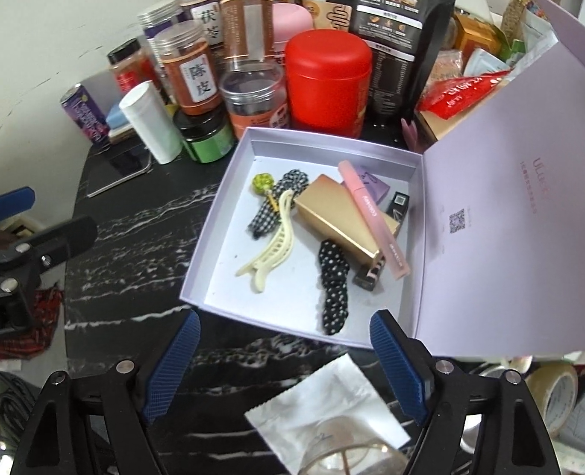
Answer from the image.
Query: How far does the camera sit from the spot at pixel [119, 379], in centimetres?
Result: Looks like 6.1 centimetres.
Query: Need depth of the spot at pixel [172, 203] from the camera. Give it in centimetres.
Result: The spot at pixel [172, 203] sits about 34.4 centimetres away.
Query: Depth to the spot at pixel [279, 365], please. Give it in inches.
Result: Estimated at 10.0 inches.
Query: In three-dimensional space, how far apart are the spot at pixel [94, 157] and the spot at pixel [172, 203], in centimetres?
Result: Estimated: 27.3 centimetres.
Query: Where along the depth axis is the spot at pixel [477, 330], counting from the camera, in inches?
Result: I'd say 5.6 inches.
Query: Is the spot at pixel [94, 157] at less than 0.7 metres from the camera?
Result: Yes.
